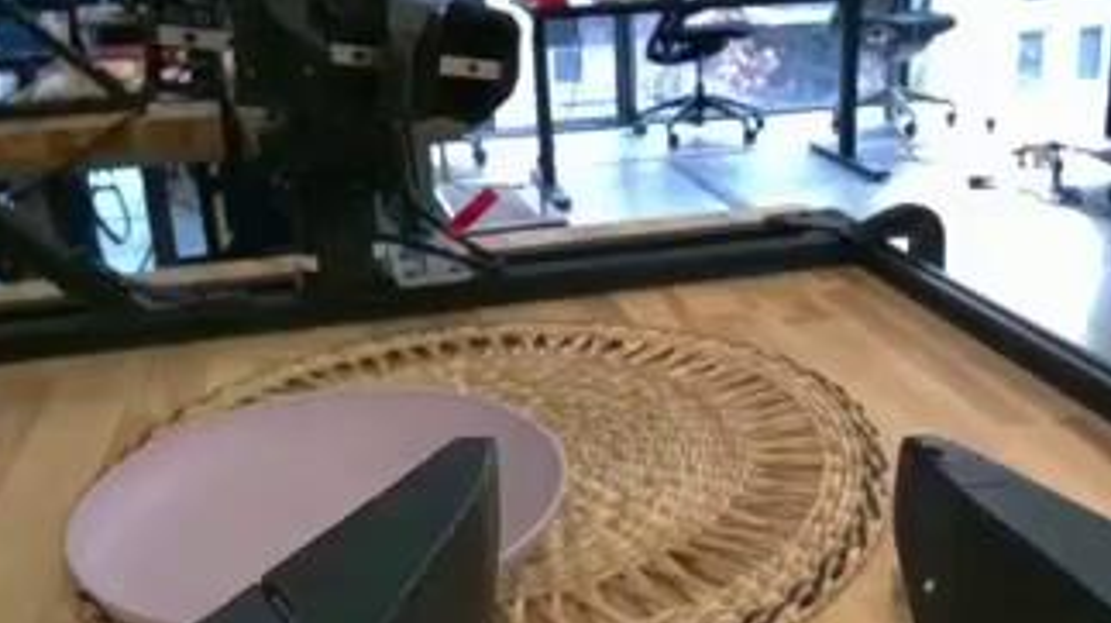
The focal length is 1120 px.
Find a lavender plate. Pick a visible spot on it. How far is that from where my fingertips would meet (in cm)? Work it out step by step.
Where the fingertips would meet: pixel (721, 497), depth ≈ 10.9 cm
Lavender plate: pixel (242, 483), depth ≈ 50.3 cm
Forward = object depth - fingertip depth = 50.3 - 10.9 = 39.4 cm
Right of the fingertips ≈ -17.7 cm
Down from the fingertips ≈ 6.1 cm
Distance = √(forward² + right² + down²) = √(39.4² + (-17.7)² + 6.1²) = 43.6 cm
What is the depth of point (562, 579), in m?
0.435
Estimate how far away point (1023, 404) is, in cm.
58.1
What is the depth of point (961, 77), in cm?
478.8
